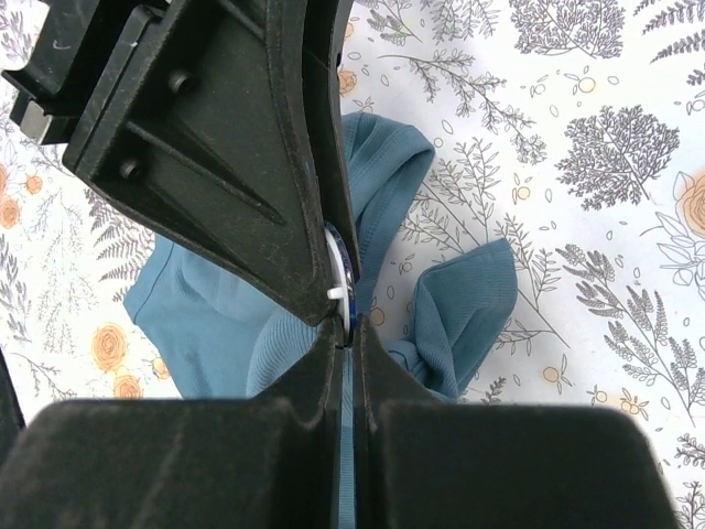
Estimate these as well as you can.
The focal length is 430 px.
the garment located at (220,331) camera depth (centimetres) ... 30.8
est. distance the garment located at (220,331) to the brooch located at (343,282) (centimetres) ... 19.8
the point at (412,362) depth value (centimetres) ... 23.6
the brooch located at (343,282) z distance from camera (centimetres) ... 13.7
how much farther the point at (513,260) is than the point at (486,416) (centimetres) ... 21.5
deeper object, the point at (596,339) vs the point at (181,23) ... point at (596,339)
